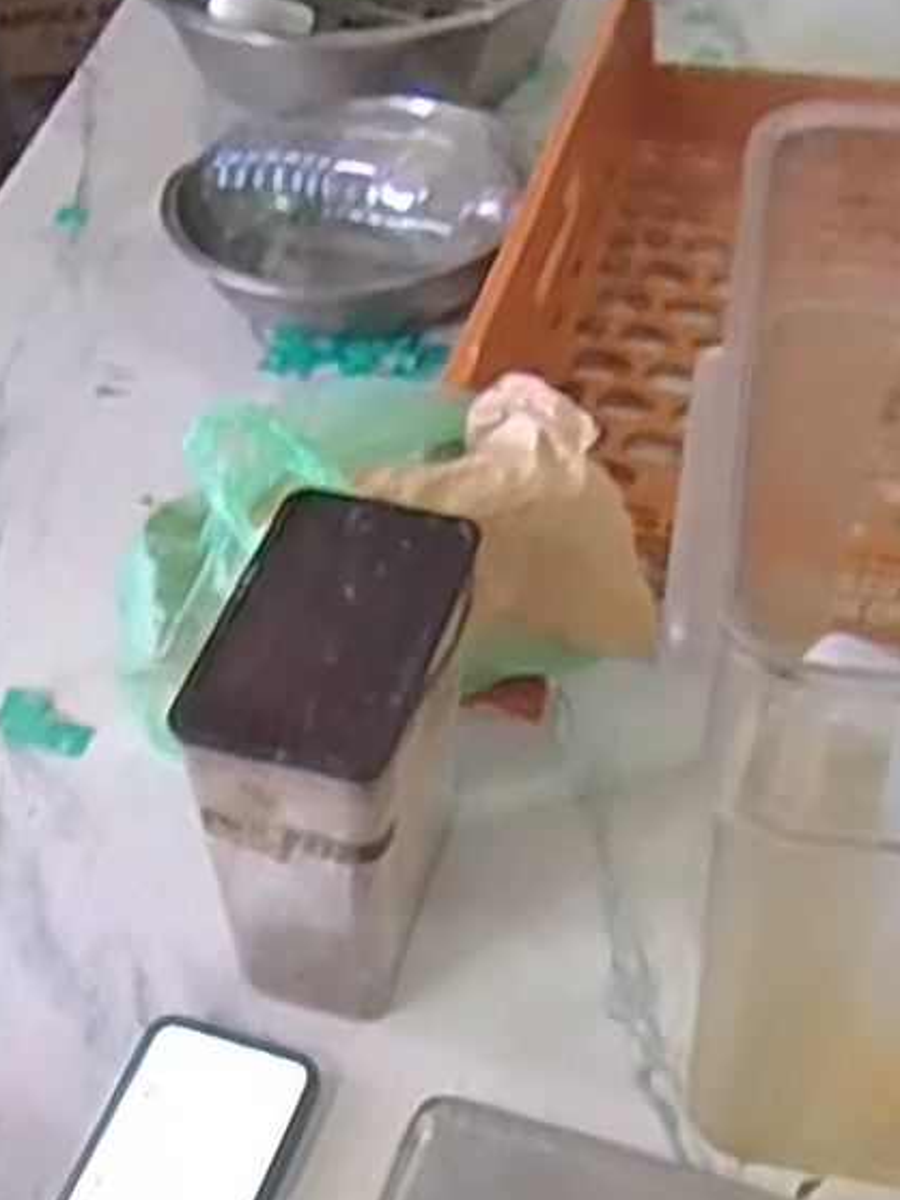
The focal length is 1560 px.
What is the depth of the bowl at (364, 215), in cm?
98.7
